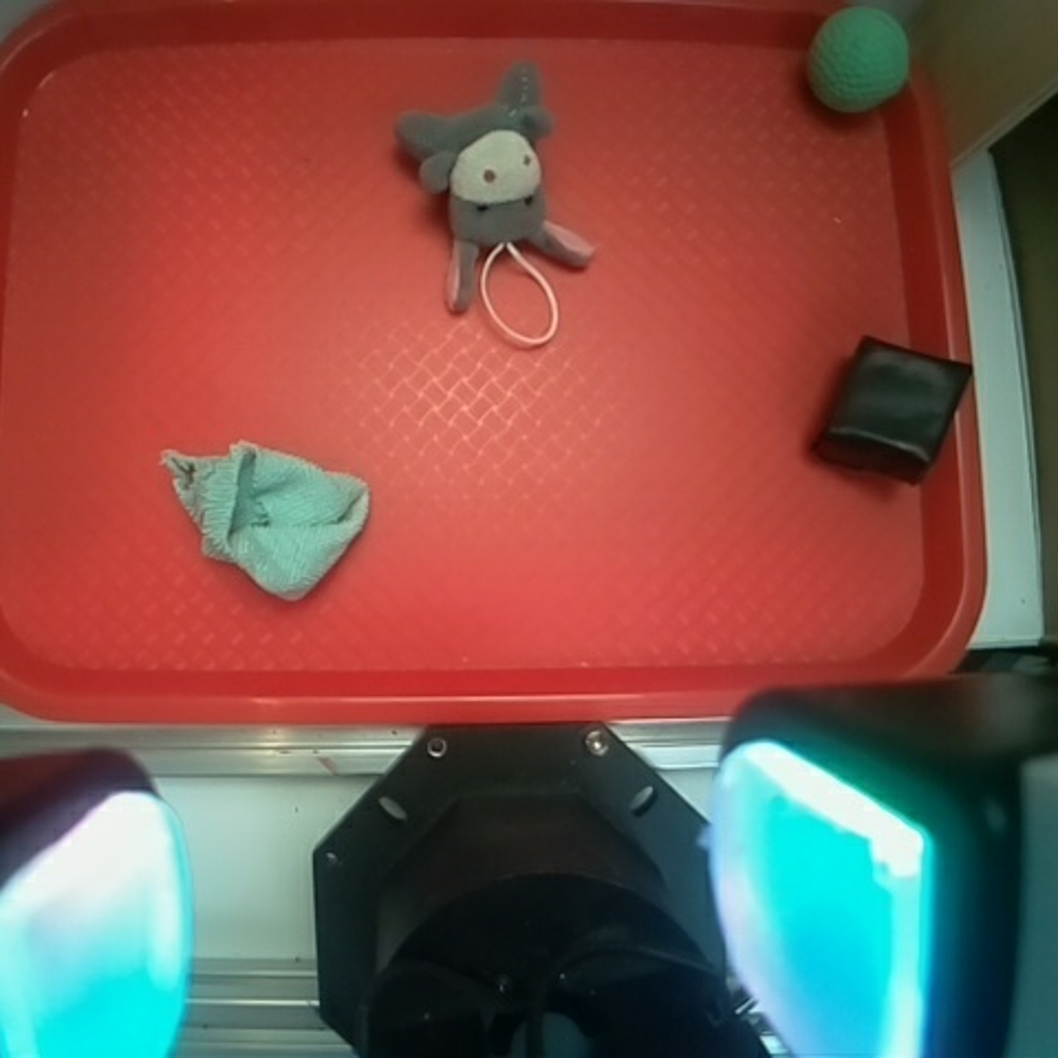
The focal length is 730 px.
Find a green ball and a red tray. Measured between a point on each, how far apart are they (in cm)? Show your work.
Green ball: pixel (858, 56), depth ≈ 27.6 cm
Red tray: pixel (452, 673), depth ≈ 28.8 cm
Offset across the image ≈ 29.9 cm
Depth offset = 28.8 - 27.6 = 1.2 cm
Total distance = √(offset across the image² + depth offset²) = √(29.9² + 1.2²) = 29.9 cm
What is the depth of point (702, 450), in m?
0.30
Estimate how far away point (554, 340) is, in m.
0.30
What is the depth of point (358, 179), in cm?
30.4
